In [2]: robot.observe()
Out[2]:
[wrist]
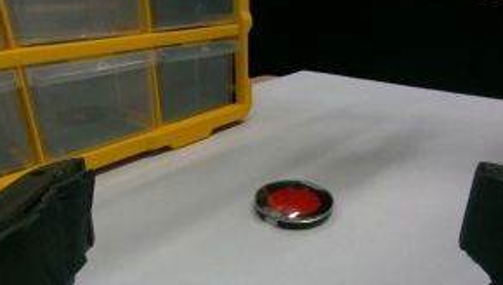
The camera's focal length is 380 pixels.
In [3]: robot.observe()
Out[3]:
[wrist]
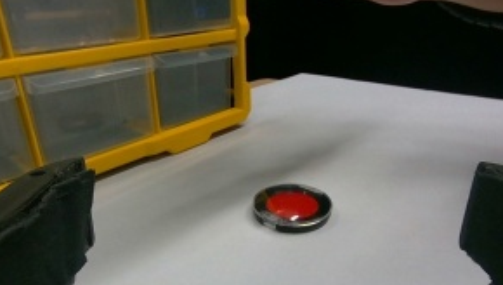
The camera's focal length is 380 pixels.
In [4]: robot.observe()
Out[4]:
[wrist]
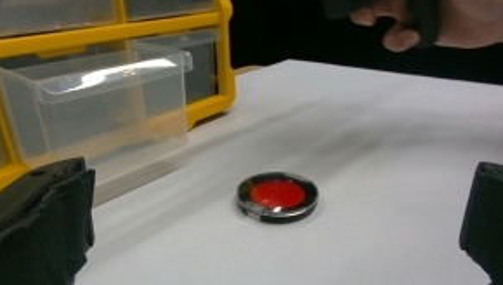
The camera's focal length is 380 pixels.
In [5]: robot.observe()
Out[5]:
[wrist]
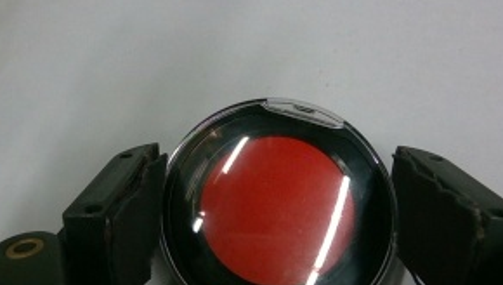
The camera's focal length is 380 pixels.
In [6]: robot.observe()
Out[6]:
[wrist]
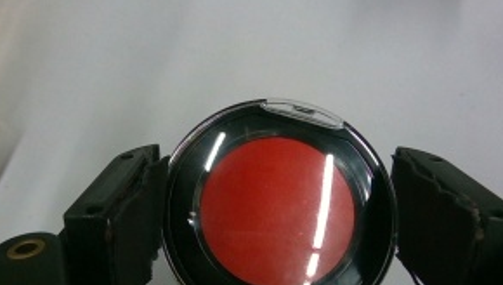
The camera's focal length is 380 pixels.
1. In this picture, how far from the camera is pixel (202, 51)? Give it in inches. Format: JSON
{"answer_in": 8.9}
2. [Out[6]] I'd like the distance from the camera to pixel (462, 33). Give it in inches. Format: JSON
{"answer_in": 9.4}
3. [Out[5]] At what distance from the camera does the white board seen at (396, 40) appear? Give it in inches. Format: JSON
{"answer_in": 5.0}
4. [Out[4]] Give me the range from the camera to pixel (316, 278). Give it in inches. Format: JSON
{"answer_in": 8.3}
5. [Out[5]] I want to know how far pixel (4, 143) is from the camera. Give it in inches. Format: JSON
{"answer_in": 4.3}
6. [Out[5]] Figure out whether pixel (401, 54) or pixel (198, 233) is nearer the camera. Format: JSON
{"answer": "pixel (198, 233)"}
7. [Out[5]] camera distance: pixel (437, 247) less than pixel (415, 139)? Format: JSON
{"answer": true}
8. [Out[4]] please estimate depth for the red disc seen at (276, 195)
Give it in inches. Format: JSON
{"answer_in": 11.0}
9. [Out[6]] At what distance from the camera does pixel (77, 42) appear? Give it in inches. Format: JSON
{"answer_in": 8.9}
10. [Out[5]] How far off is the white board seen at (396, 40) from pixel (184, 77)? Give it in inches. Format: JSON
{"answer_in": 2.8}
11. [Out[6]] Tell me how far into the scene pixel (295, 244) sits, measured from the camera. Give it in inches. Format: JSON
{"answer_in": 3.2}
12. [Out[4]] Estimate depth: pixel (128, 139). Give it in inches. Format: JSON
{"answer_in": 11.2}
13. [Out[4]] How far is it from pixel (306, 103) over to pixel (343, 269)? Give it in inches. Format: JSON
{"answer_in": 12.3}
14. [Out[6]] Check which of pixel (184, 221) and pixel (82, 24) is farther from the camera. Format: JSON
{"answer": "pixel (82, 24)"}
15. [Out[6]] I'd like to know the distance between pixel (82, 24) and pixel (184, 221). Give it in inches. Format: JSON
{"answer_in": 7.7}
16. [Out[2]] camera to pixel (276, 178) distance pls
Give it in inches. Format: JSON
{"answer_in": 13.5}
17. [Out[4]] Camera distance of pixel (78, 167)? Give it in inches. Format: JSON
{"answer_in": 3.4}
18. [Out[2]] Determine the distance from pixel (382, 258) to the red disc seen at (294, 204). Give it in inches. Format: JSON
{"answer_in": 2.9}
